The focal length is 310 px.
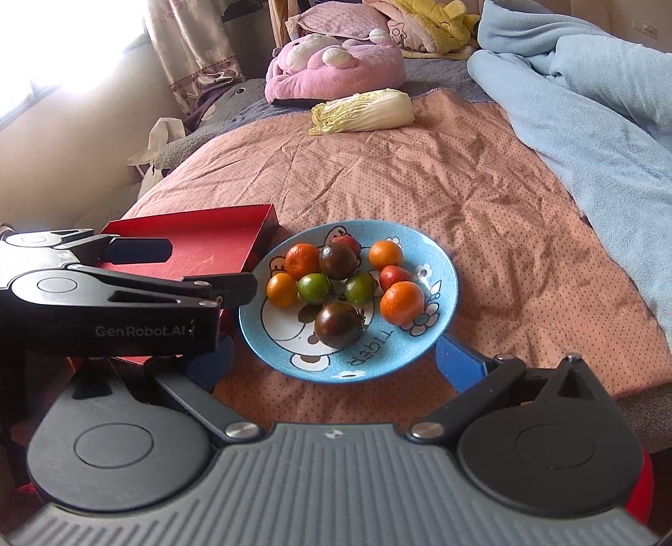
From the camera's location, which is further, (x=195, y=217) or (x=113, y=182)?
(x=113, y=182)

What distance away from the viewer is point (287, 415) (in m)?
0.24

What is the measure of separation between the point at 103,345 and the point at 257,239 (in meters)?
0.27

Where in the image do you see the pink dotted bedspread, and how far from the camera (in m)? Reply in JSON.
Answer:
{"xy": [462, 177], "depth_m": 0.397}

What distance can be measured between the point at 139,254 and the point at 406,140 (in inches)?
17.69

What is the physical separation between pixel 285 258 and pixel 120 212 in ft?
3.62

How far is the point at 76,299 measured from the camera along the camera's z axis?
0.08 meters

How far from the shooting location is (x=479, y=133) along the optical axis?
1.547ft

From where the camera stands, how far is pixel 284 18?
1161 millimetres

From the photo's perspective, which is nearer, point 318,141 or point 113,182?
point 318,141

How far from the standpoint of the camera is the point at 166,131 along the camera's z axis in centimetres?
120.8

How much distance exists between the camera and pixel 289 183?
47.9 centimetres

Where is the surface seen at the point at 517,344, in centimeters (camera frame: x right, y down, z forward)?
(15.4, 6.9, 22.6)

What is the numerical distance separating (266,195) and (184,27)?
1.48 m

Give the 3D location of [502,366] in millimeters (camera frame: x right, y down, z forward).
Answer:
(50, 31, 81)

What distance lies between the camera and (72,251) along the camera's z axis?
5.30 inches

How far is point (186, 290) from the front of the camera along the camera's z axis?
0.12 meters

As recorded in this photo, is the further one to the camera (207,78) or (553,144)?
(207,78)
